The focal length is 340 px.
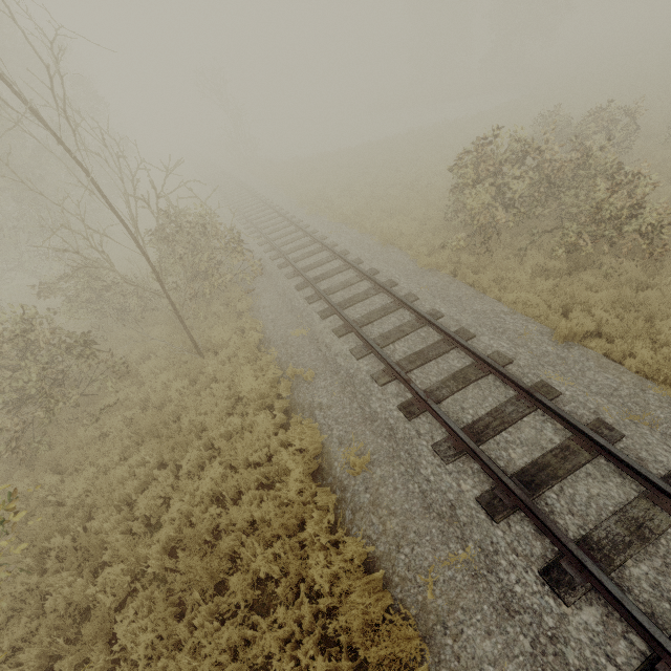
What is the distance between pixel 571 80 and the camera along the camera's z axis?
98.9ft

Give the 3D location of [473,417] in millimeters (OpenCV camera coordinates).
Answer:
(2458, 1467, 5980)

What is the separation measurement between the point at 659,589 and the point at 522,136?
1048 centimetres

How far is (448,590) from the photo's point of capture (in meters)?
4.32

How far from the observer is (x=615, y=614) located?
371 cm

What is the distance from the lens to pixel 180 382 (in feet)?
29.5

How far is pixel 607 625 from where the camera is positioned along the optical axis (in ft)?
12.0

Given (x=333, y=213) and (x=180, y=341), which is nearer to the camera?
(x=180, y=341)

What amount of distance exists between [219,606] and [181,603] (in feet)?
2.56

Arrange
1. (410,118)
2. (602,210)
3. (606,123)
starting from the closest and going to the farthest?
(602,210)
(606,123)
(410,118)

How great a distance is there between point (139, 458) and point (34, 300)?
15.1m

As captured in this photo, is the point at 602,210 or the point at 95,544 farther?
the point at 602,210

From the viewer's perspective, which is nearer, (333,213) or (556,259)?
(556,259)

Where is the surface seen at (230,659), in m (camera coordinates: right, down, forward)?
(-1.42, 4.38, 4.52)

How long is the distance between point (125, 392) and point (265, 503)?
581 cm

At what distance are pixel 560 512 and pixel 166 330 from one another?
37.5 feet

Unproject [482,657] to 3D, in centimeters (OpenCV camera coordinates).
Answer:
(167, 365, 379)

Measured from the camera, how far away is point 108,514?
261 inches

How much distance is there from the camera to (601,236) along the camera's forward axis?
8.39 metres

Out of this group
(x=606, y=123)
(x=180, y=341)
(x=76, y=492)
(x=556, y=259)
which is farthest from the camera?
(x=606, y=123)

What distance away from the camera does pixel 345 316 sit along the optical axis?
8883 millimetres

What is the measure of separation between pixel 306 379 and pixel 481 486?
4224 mm
